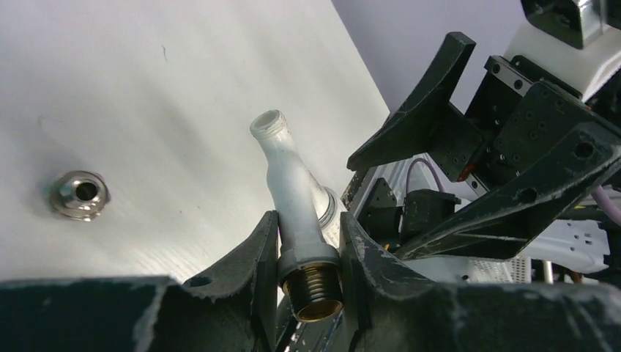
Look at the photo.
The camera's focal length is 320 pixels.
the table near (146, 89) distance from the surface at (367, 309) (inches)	13.0
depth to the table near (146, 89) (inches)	12.5
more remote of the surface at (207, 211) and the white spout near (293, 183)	surface at (207, 211)
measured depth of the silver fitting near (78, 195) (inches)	8.9
